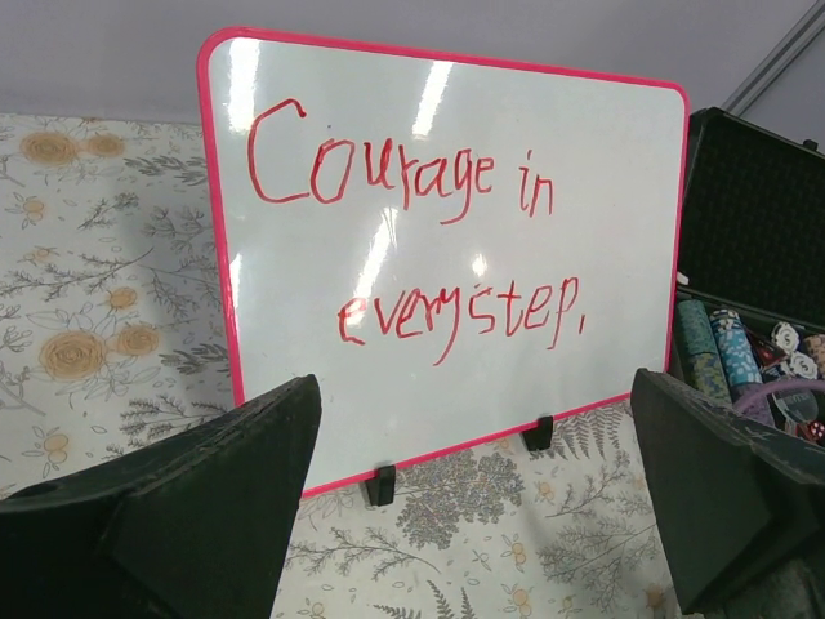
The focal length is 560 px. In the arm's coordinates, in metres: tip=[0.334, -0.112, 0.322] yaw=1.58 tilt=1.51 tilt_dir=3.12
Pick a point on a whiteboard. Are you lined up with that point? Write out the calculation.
Whiteboard: pixel (447, 187)
Where the gripper would land if lowered vertically: (300, 589)
Offset right in the picture ≈ 0.033 m
Offset up in the picture ≈ 0.238 m
Picture right, in the arm's axes = (cos(yaw), sin(yaw)) = (cos(1.58), sin(1.58)) = (-0.009, 1.000)
Picture up, in the arm's axes = (-sin(yaw), cos(yaw)) = (-1.000, -0.009)
Move = offset right × picture right + offset up × picture up = 0.033 × (-0.009, 1.000) + 0.238 × (-1.000, -0.009) = (-0.238, 0.031) m
Goal = tip + move = (0.334, -0.112) + (-0.238, 0.031) = (0.096, -0.081) m
Length of the move = √((-0.238)² + 0.031²) = 0.240 m
Lined up (within 0.02 m)? 0.240 ≥ 0.02, so no
